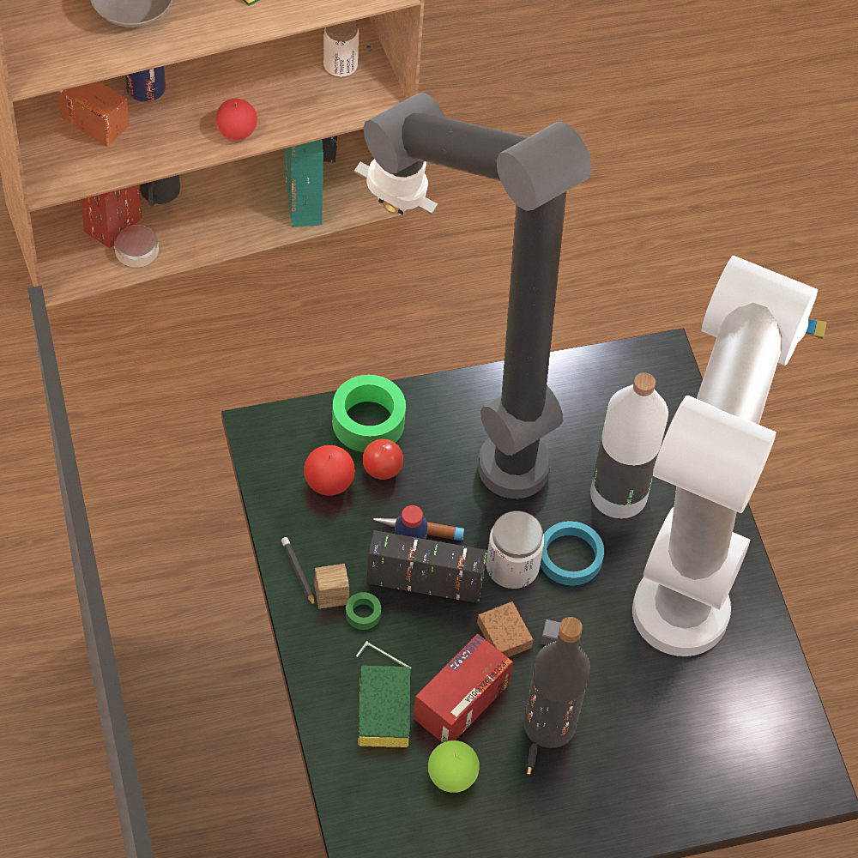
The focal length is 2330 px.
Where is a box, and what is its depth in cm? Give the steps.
Location: (425, 566)
Endpoints: (368, 556), (482, 576)
Apparent span = sqrt((482 - 368)^2 + (576 - 556)^2) = 116 px
True span ≈ 16.8 cm
Distance = focal length * true span / apparent span = 2330 * 16.8 / 116 = 337.4 cm
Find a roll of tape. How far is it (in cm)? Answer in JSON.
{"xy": [580, 533], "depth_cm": 351.0}
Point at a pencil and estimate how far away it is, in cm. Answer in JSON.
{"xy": [298, 570], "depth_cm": 345.5}
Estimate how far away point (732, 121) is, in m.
4.84
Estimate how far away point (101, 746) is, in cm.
402.2
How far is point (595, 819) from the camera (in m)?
3.28
